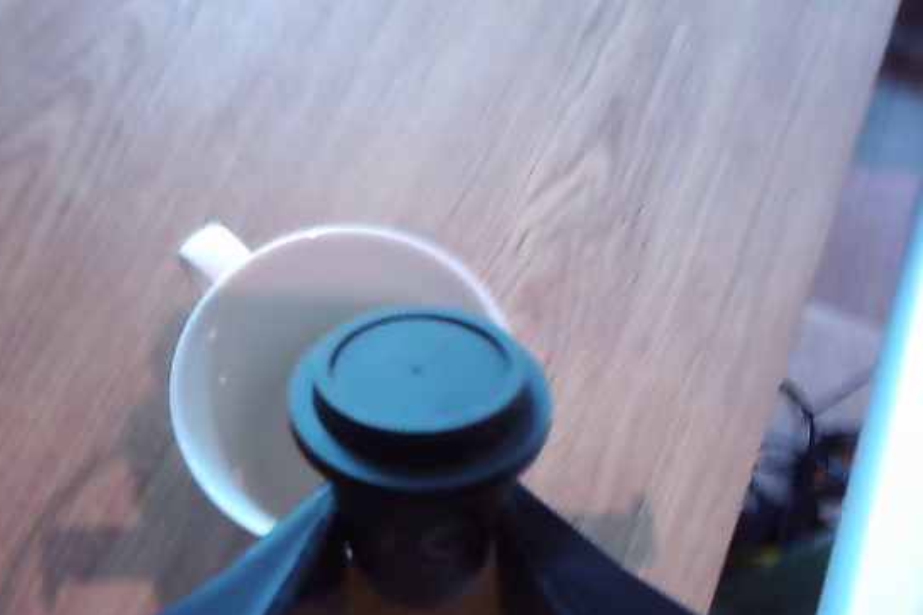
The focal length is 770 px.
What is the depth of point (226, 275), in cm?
18.9
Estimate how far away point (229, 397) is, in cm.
20.3
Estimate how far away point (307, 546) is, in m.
0.104
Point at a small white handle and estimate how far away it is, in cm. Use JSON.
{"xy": [209, 248], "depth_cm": 20.4}
